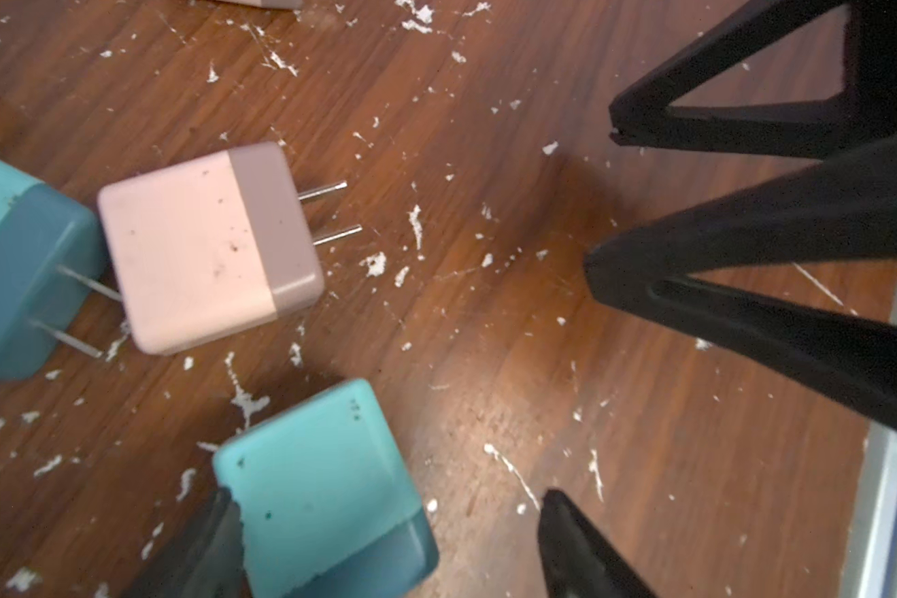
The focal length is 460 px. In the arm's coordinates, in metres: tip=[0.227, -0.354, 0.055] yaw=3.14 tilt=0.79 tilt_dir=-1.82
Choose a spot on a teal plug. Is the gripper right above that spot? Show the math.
Teal plug: pixel (322, 494)
Going straight down, the gripper lands at: (372, 488)
Gap right in the image ≈ -0.011 m
Gap up in the image ≈ -0.001 m
Image right, in the arm's axes = (cos(yaw), sin(yaw)) = (cos(3.14), sin(3.14)) = (-1.000, 0.002)
Image up, in the arm's axes = (-sin(yaw), cos(yaw)) = (-0.002, -1.000)
Move = gap right × image right + gap up × image up = -0.011 × (-1.000, 0.002) + (-0.001) × (-0.002, -1.000) = (0.011, 0.001) m
Target = tip + move = (0.227, -0.354) + (0.011, 0.001) = (0.238, -0.353) m
Distance to move = √(0.011² + 0.001²) = 0.011 m
Lined up (within 0.02 m)? 0.011 < 0.02, so yes
